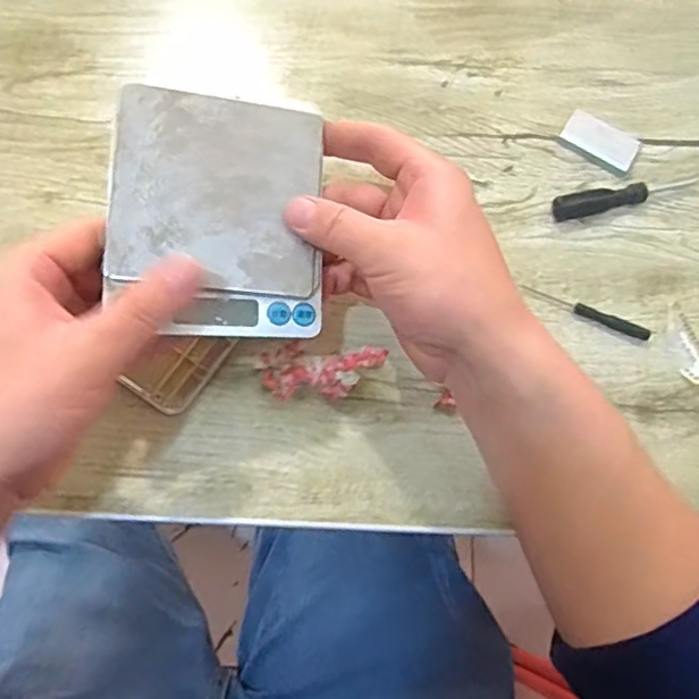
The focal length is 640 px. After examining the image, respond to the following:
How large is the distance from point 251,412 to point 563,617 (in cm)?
18.8

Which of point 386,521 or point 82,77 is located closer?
point 386,521

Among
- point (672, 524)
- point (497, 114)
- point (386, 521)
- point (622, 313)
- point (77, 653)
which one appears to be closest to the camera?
point (672, 524)

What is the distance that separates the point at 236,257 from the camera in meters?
0.315

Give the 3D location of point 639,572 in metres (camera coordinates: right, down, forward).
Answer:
(0.121, 0.093, 0.270)

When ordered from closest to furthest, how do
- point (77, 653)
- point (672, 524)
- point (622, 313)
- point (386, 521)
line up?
point (672, 524), point (386, 521), point (622, 313), point (77, 653)

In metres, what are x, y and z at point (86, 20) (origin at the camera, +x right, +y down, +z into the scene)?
(-0.182, -0.227, 0.439)

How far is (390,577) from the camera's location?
468mm

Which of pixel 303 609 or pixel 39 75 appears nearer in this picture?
pixel 39 75

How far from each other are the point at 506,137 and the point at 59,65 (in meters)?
0.306

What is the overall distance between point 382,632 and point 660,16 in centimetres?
49.7

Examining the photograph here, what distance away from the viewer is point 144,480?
34.6 cm

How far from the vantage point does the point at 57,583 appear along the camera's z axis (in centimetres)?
61.9

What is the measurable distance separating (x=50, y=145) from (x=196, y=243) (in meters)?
0.173

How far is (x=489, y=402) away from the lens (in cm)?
29.2

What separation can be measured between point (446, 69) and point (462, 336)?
256 millimetres

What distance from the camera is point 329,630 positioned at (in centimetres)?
45.7

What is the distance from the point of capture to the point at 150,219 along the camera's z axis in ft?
1.007

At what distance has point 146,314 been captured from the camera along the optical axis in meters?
0.277

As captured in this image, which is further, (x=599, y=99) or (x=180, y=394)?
(x=599, y=99)

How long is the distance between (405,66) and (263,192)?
0.633 ft

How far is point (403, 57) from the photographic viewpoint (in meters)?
0.450

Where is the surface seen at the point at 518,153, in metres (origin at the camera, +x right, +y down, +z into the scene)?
(0.114, -0.132, 0.428)
